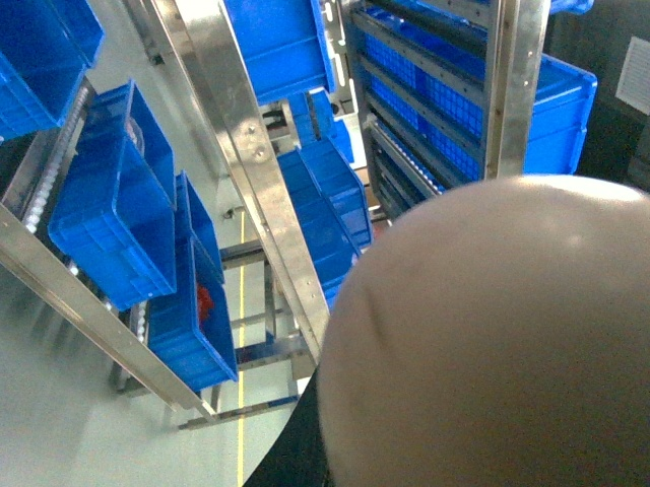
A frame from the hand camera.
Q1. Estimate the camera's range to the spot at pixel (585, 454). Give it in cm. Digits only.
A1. 5.6

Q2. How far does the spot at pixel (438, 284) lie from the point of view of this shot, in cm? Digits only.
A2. 7.0

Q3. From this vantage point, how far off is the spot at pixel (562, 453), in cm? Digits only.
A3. 5.6

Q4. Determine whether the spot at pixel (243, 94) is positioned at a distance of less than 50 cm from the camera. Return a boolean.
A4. False

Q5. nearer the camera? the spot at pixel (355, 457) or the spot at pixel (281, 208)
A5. spot at pixel (355, 457)

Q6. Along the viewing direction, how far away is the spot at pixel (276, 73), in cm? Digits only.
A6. 72.0

